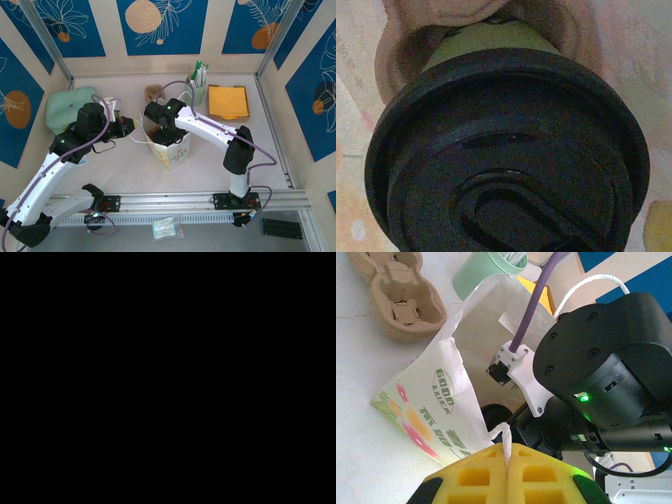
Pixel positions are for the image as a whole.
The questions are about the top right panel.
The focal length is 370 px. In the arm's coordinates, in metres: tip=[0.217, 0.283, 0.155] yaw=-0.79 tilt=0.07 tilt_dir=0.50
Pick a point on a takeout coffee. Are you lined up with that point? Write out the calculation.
Takeout coffee: at (507, 176)
Going straight down, the gripper lands at: (476, 200)
Gap right in the image: about 0.008 m
Gap up in the image: about 0.009 m
Image right, in the arm's axes = (cos(yaw), sin(yaw)) = (cos(-0.79), sin(-0.79)) = (0.704, -0.710)
Image up, in the arm's axes = (-sin(yaw), cos(yaw)) = (0.710, 0.704)
Move = gap right * image right + gap up * image up = 0.008 * (0.704, -0.710) + 0.009 * (0.710, 0.704) = (0.012, 0.001) m
Target = tip + move = (0.217, 0.283) + (0.012, 0.001) = (0.229, 0.284) m
Length of the move = sqrt(0.012^2 + 0.001^2) = 0.012 m
Lined up (within 0.02 m)? 0.012 < 0.02, so yes
